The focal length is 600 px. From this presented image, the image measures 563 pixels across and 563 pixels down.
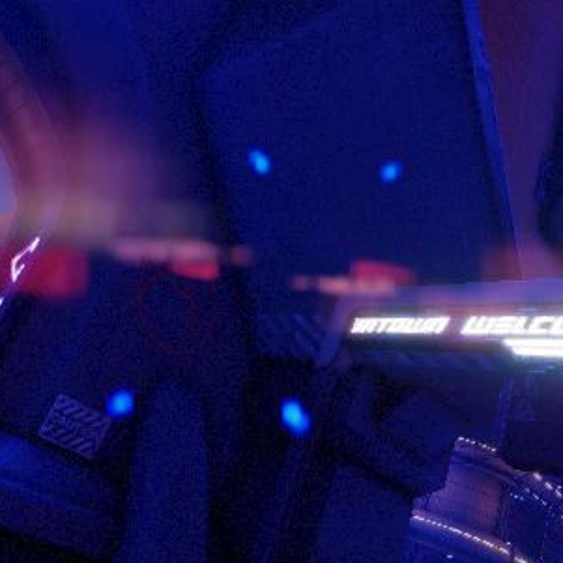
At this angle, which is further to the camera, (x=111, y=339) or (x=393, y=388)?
(x=393, y=388)

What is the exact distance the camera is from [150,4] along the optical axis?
954 cm

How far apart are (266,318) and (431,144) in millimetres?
4286

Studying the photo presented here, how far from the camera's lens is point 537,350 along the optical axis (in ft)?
16.9

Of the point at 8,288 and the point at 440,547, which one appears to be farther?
the point at 440,547

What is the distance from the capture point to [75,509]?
7.58 meters

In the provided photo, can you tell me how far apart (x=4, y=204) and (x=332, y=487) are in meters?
10.5

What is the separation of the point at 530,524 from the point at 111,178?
35662 millimetres

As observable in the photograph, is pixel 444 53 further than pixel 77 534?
No

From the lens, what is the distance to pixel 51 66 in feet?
36.1

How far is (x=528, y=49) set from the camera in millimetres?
7365

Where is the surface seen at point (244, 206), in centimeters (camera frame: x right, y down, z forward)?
(-63, -126, 996)

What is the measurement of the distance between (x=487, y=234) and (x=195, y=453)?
5086 mm

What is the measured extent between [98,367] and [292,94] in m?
4.85

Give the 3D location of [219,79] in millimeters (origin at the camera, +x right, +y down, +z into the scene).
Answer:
(-1006, -3276, 9619)

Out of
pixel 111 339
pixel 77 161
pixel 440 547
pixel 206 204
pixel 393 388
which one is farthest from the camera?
pixel 440 547

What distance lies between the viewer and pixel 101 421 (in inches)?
339

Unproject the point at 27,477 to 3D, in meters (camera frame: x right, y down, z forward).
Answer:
(-3.18, 2.45, 7.48)

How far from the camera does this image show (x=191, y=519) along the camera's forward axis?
8068mm

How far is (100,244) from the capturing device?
975cm

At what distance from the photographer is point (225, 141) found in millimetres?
9887

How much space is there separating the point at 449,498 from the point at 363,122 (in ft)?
97.8

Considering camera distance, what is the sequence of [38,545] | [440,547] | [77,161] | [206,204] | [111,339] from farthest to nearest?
[440,547] > [77,161] > [206,204] > [111,339] > [38,545]
